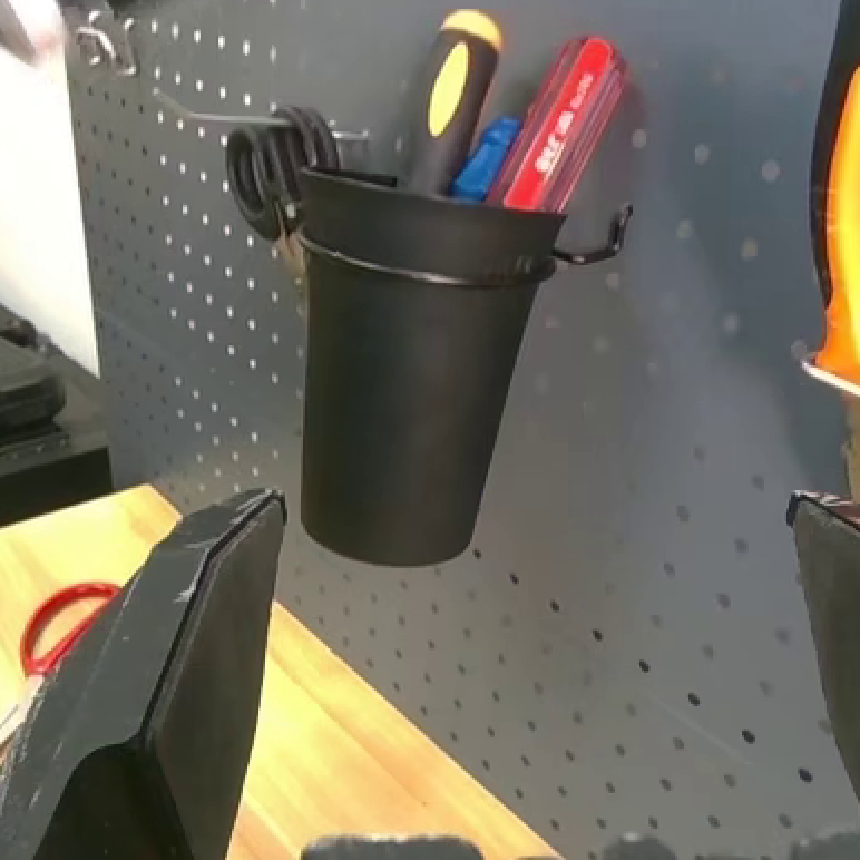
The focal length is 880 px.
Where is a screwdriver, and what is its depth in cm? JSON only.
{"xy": [462, 65], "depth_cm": 28.6}
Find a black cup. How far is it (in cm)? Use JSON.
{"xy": [422, 288], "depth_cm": 24.6}
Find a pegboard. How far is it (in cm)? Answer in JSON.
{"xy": [609, 660], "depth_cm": 36.0}
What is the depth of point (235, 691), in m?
0.103
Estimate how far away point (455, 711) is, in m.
0.452
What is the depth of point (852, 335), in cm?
22.0
